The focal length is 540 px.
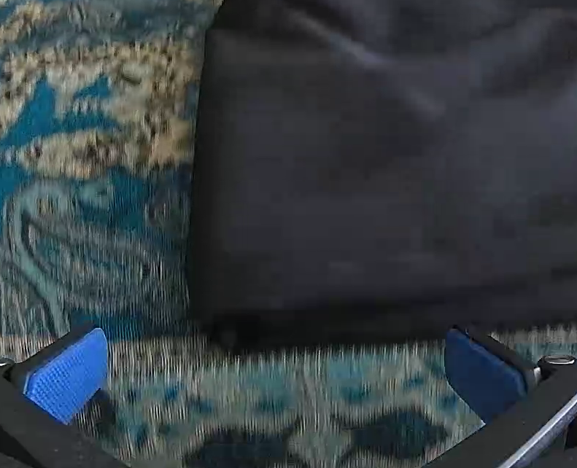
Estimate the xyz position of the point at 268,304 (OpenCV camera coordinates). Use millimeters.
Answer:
(-6, 21, 161)

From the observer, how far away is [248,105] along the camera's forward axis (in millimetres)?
220

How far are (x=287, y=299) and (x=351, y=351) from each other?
3.3cm

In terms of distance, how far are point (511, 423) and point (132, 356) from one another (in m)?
0.128

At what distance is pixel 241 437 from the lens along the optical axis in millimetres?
162

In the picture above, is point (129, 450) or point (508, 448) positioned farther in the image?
point (129, 450)

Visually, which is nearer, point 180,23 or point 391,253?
point 391,253

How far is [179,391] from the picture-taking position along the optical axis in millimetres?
167

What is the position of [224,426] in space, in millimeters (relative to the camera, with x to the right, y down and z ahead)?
(-20, 61, 163)

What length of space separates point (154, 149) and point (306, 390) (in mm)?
120

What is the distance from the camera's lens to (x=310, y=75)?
0.232 metres

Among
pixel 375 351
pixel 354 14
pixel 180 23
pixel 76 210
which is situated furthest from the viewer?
pixel 180 23

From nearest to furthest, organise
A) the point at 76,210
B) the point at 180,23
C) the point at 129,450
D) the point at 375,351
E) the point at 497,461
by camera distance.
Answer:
1. the point at 497,461
2. the point at 129,450
3. the point at 375,351
4. the point at 76,210
5. the point at 180,23

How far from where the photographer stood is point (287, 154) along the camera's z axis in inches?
7.86

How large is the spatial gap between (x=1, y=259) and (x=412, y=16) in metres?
0.248

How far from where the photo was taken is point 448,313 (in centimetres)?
17.7

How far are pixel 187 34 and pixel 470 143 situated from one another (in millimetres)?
177

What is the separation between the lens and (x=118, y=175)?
0.708 feet

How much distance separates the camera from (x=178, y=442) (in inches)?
6.29

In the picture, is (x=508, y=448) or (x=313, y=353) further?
(x=313, y=353)

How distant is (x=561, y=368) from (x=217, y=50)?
21.8 centimetres

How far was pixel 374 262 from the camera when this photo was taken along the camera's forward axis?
171mm

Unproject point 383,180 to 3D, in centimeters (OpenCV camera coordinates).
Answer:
(3.4, -1.9, 19.2)
